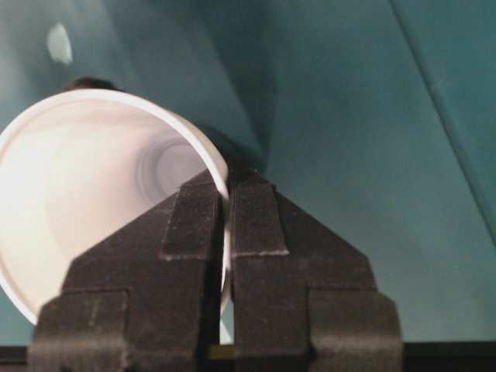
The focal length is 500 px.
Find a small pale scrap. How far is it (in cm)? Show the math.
Location: (57, 38)
Edge pixels: (52, 26), (65, 64)
Apparent size = √((65 - 52)² + (64 - 26)²) = 40 px
Real size ≈ 1.8 cm
Depth = focal length × real size / apparent size = 500 × 1.8 / 40 = 22.5 cm
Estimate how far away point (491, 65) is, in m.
0.219
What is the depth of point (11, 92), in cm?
23.9
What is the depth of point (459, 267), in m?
0.250
